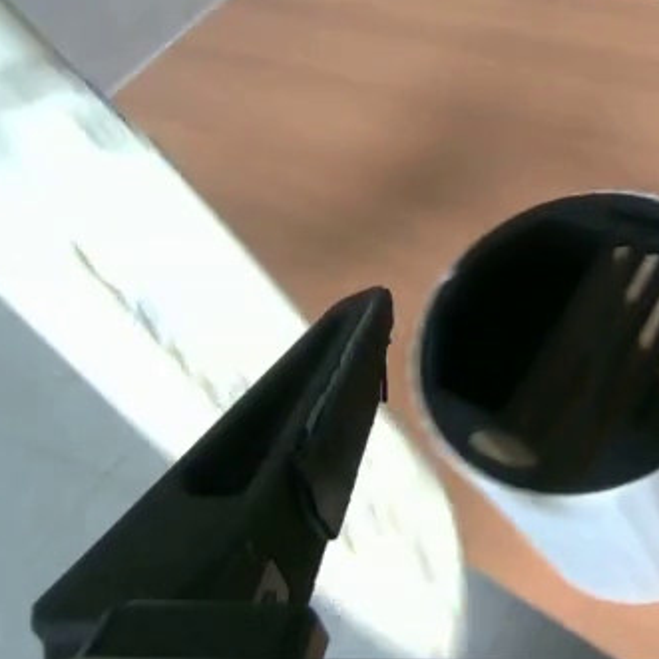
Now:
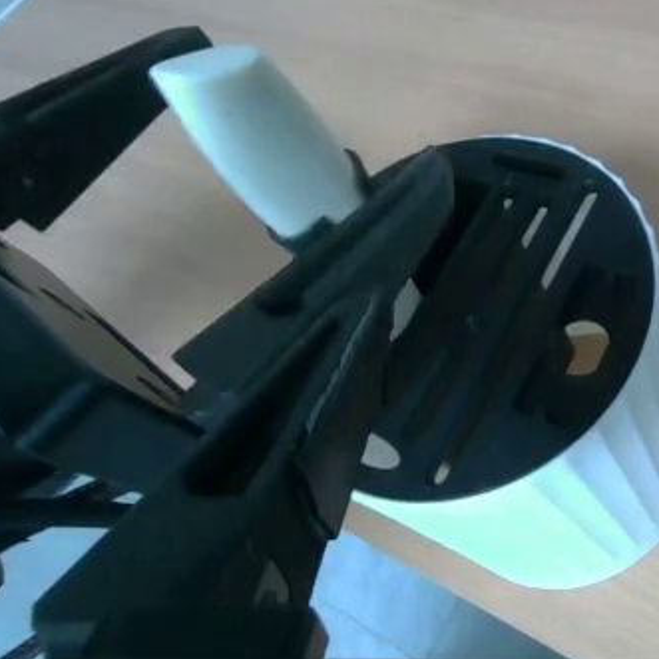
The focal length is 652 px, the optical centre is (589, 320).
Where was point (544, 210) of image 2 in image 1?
[656, 256]
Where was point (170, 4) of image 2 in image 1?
[286, 58]
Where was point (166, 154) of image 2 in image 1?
[278, 190]
